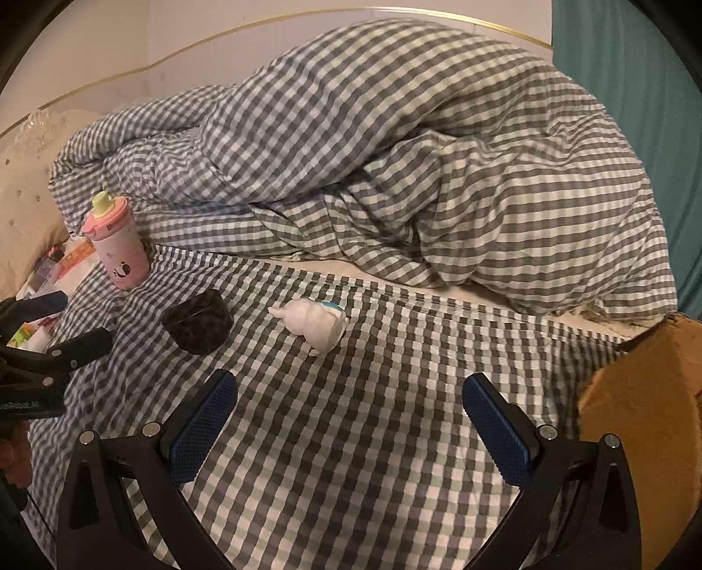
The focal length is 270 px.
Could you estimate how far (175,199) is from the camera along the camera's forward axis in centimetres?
33.4

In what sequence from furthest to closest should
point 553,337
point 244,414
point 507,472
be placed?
point 553,337 > point 244,414 > point 507,472

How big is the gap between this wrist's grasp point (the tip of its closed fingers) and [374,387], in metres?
0.118

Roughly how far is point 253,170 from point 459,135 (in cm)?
24.0

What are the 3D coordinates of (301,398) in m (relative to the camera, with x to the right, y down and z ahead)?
(-0.044, 0.094, 0.228)

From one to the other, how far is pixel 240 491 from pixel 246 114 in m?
0.374

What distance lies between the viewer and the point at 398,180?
262 millimetres

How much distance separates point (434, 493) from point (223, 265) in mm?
373

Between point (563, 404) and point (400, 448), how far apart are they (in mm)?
172

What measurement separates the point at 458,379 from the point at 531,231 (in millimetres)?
162

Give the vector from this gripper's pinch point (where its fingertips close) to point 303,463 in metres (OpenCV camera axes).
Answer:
(-0.039, 0.099, 0.054)

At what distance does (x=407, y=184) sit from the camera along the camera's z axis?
258 millimetres

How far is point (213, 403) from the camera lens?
0.087 meters

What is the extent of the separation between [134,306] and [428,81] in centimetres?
46.4

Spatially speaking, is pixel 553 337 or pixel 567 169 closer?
pixel 567 169

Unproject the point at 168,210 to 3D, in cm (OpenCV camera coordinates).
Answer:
(-30.7, -14.0, 36.5)

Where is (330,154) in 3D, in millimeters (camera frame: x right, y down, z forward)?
(-22, -151, 266)

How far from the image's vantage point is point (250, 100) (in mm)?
232

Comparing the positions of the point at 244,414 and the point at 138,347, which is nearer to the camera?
the point at 244,414

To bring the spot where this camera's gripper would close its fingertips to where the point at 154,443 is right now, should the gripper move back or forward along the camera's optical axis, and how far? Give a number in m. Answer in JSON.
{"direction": "back", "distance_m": 0.073}

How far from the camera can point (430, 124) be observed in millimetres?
226

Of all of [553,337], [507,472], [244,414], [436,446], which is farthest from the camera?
[553,337]

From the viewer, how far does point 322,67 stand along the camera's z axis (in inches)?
8.00

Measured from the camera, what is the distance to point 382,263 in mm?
333

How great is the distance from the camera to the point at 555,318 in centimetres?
26.2

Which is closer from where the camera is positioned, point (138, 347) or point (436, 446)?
point (436, 446)

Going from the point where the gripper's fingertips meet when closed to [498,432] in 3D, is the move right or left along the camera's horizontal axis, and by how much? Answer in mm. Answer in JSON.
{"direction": "right", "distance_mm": 51}
